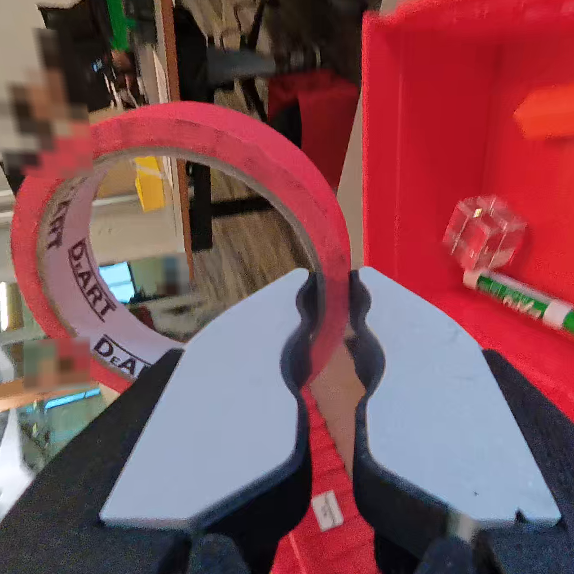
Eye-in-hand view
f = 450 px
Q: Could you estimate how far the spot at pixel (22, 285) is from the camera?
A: Approximately 5.5in.
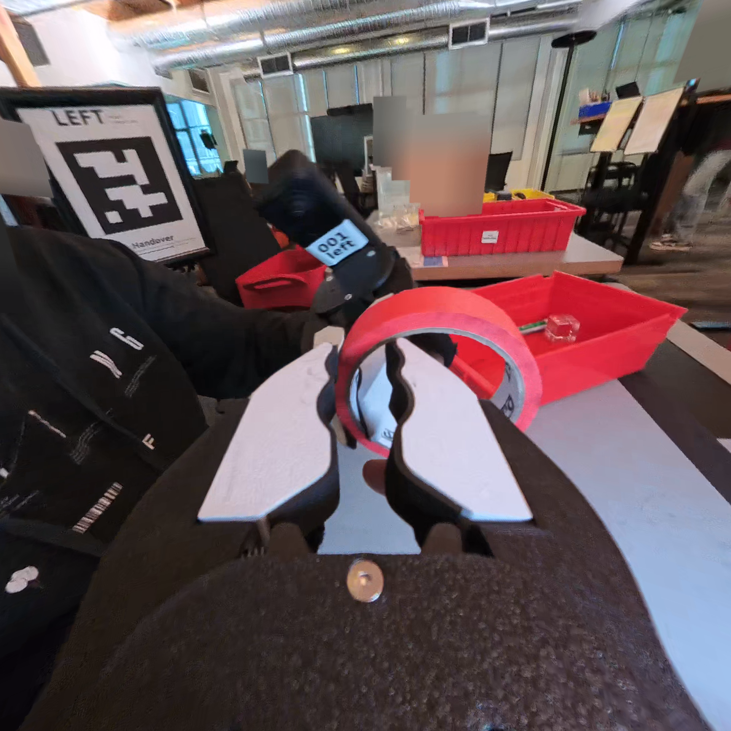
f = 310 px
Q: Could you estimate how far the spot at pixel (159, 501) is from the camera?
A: Approximately 2.6in.
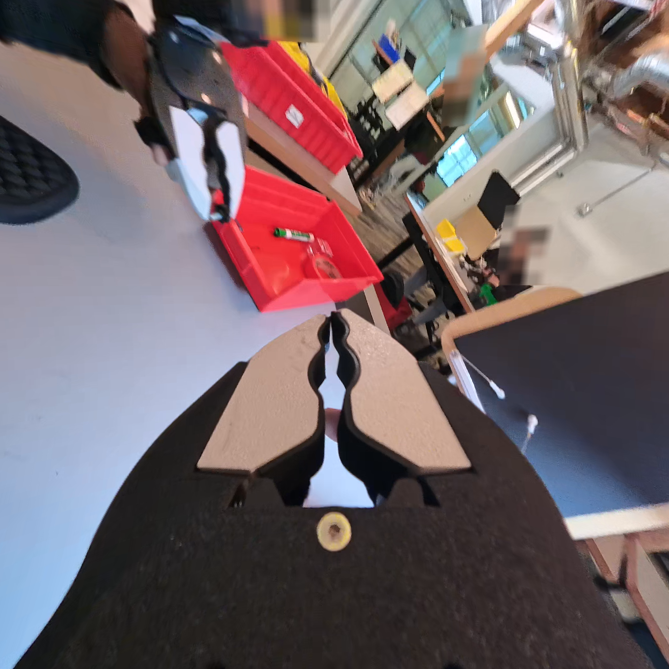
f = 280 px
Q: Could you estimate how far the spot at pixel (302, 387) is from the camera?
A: Approximately 3.3in.
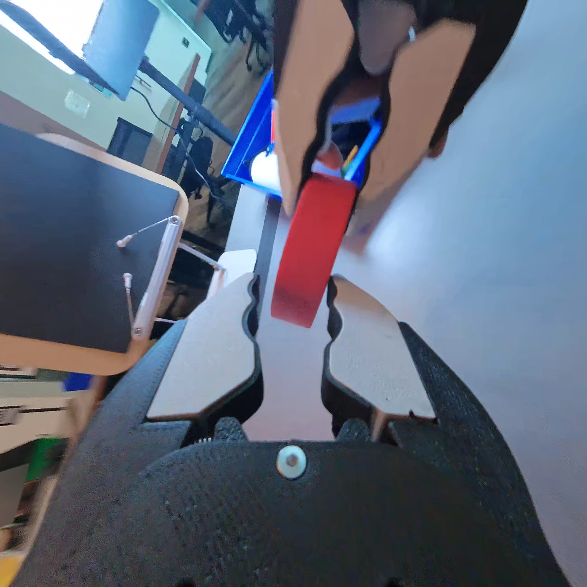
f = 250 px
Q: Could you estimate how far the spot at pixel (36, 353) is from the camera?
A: Approximately 13.8in.
